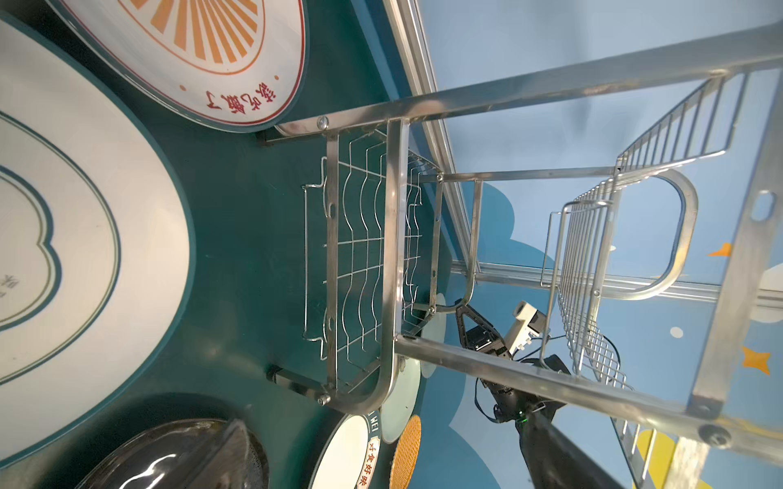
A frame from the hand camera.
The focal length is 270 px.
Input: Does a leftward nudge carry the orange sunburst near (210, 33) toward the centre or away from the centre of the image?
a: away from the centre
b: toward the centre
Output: a
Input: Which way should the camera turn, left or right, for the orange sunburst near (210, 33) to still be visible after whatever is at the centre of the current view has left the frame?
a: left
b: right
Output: a
